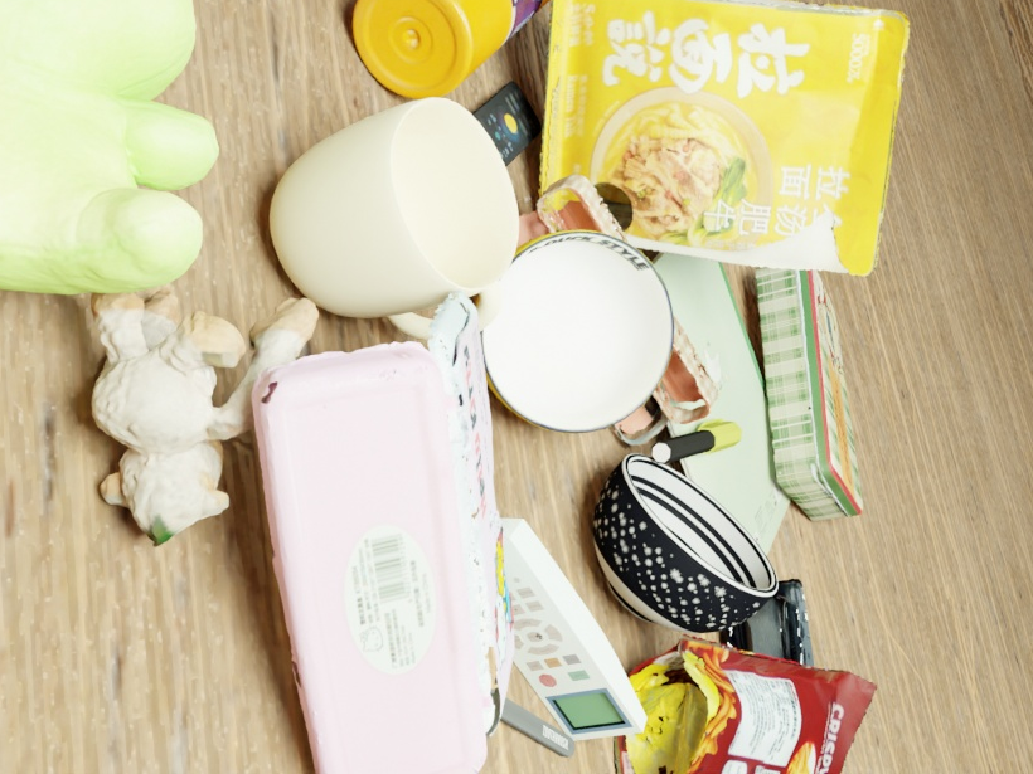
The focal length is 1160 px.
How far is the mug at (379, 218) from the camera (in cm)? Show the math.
Edge pixels: (297, 289), (495, 145)
Real size parallel to the image plane ≈ 12.2 cm
Size in the image = sqrt((495 - 297)^2 + (289 - 145)^2) = 245 px
Distance from the camera = focal length * real size / size in the image = 1160 * 12.2 / 245 = 57.8 cm
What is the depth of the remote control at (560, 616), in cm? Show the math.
Edge pixels: (501, 522), (640, 732)
Real size parallel to the image plane ≈ 13.4 cm
Size in the image = sqrt((640 - 501)^2 + (732 - 522)^2) = 252 px
Distance from the camera = focal length * real size / size in the image = 1160 * 13.4 / 252 = 61.7 cm
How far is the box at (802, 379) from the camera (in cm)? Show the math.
Edge pixels: (786, 270), (823, 519)
Real size parallel to the image plane ≈ 21.4 cm
Size in the image = sqrt((823 - 786)^2 + (519 - 270)^2) = 252 px
Distance from the camera = focal length * real size / size in the image = 1160 * 21.4 / 252 = 98.5 cm
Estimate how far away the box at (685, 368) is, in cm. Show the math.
Edge pixels: (559, 180), (683, 423)
Real size parallel to the image plane ≈ 17.6 cm
Size in the image = sqrt((683 - 559)^2 + (423 - 180)^2) = 273 px
Distance from the camera = focal length * real size / size in the image = 1160 * 17.6 / 273 = 74.8 cm
